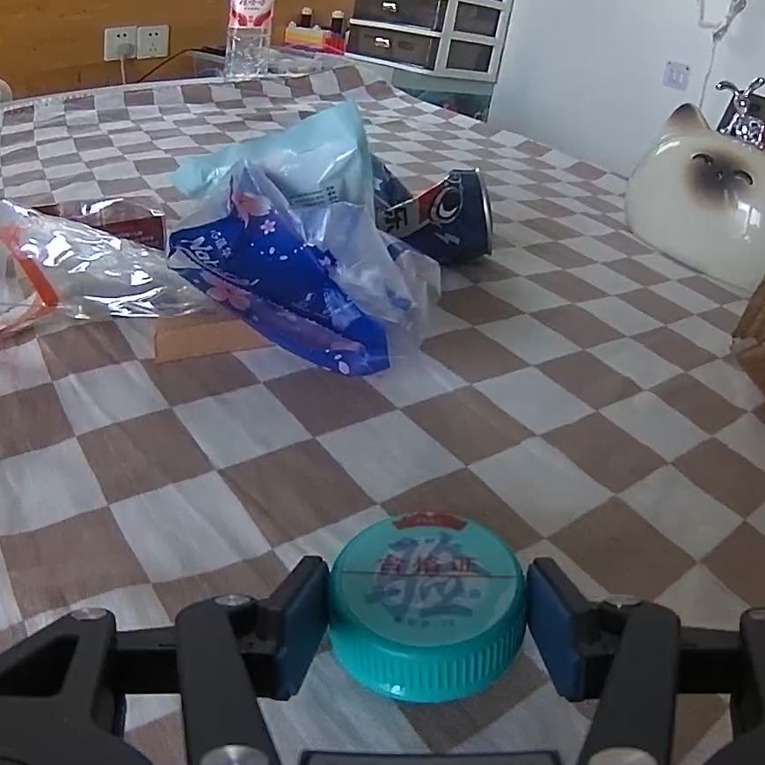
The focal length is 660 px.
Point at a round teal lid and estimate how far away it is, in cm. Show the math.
Location: (428, 610)
Edges: (331, 608), (524, 608)
Apparent size = 524 - 331 = 193 px
Actual size ≈ 4.0 cm
Distance from the camera = focal length · actual size / apparent size = 660 · 4.0 / 193 = 13.7 cm
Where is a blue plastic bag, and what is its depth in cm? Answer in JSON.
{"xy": [299, 254], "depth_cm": 24.9}
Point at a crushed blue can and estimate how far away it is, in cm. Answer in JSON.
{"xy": [444, 214], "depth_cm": 35.2}
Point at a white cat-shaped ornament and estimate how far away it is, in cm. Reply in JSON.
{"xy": [730, 201], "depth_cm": 42.7}
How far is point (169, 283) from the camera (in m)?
0.26
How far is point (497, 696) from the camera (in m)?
0.15
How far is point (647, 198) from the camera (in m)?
0.48
